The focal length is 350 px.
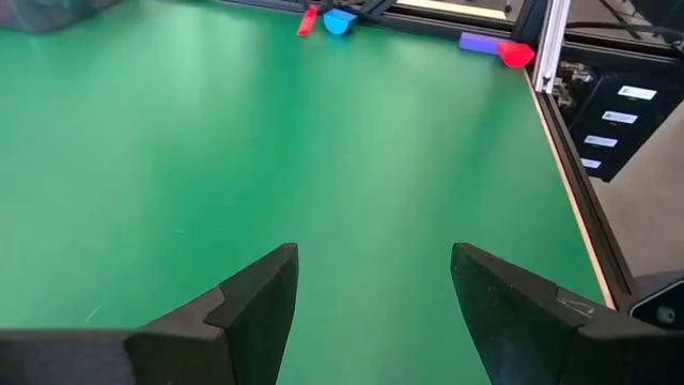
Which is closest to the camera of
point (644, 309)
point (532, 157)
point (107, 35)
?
point (644, 309)

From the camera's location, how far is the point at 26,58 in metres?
0.37

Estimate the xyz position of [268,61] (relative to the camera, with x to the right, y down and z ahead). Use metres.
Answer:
(-0.089, -0.157, 0.404)

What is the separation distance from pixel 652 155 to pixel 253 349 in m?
2.29

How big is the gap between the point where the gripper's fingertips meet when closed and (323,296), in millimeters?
107

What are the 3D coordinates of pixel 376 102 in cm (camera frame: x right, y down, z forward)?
(3.3, -9.7, 36.1)

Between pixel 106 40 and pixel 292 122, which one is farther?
pixel 106 40

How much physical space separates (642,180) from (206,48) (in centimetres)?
194.0

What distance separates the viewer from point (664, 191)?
1.53 metres

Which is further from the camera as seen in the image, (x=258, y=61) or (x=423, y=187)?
(x=258, y=61)

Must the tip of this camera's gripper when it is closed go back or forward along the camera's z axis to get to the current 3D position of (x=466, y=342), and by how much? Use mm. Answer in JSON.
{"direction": "forward", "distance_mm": 83}

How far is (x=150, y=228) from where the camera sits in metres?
0.23

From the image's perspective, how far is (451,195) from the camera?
0.899 ft

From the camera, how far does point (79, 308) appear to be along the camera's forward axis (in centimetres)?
18.8

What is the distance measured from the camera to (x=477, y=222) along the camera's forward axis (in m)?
0.26

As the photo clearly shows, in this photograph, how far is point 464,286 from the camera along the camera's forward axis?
3.78 inches

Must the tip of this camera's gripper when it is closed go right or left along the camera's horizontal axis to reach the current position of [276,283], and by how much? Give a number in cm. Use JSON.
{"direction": "left", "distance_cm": 2.6}

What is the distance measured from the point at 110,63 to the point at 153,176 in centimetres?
20.5

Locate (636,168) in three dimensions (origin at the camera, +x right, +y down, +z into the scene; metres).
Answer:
(1.399, -0.130, 1.643)

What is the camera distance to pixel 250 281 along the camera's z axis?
0.08 m

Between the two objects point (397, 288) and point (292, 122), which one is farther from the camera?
point (292, 122)

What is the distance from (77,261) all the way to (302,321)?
0.14m

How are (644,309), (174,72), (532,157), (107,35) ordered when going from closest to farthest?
(644,309)
(532,157)
(174,72)
(107,35)

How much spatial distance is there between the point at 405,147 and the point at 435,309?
153mm

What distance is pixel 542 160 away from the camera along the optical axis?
0.32 meters

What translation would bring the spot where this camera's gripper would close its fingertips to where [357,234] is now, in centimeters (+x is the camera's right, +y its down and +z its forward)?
(-0.2, 0.8, 13.0)

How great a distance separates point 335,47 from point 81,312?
15.09 inches
